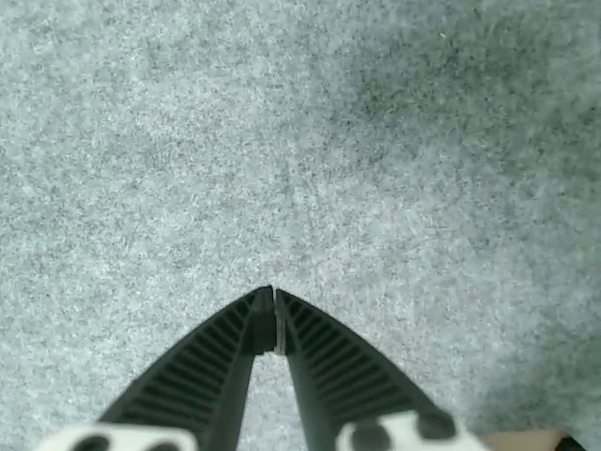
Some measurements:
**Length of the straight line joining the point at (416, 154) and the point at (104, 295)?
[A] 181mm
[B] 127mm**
A

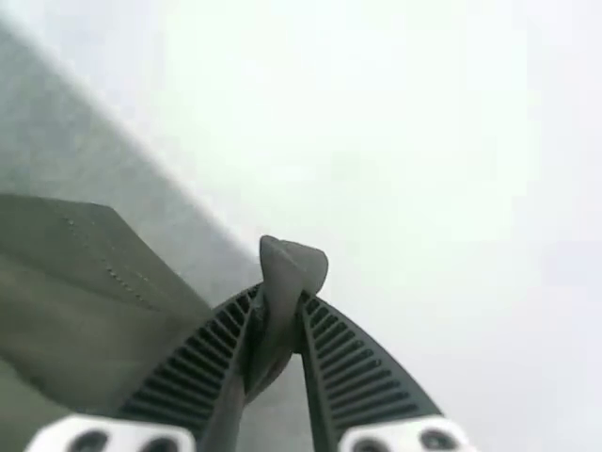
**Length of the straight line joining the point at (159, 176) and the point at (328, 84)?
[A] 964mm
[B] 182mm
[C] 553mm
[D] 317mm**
B

